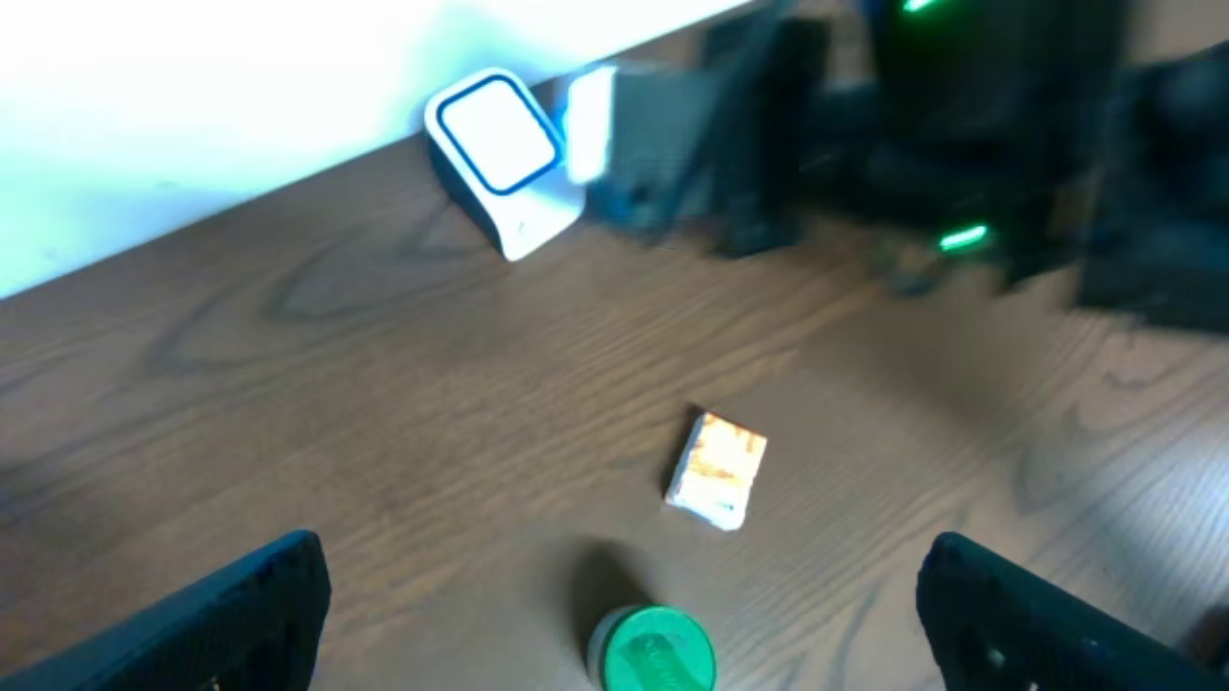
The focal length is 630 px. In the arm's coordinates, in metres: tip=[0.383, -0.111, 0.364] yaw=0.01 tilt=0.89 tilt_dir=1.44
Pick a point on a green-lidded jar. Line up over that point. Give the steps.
Green-lidded jar: at (650, 645)
Spot straight below the gripper: (528, 610)
Offset right in the picture ≈ 0.068 m
Offset up in the picture ≈ -0.021 m
Picture right, in the arm's axes = (cos(yaw), sin(yaw)) = (cos(0.01), sin(0.01)) = (1.000, 0.010)
Picture up, in the arm's axes = (-sin(yaw), cos(yaw)) = (-0.010, 1.000)
Move = offset right × picture right + offset up × picture up = 0.068 × (1.000, 0.010) + (-0.021) × (-0.010, 1.000) = (0.068, -0.020) m
Target = tip + move = (0.383, -0.111) + (0.068, -0.020) = (0.451, -0.131) m
Length of the move = √(0.068² + (-0.020)²) = 0.071 m
Lined up already (within 0.02 m)? 0.071 ≥ 0.02, so no
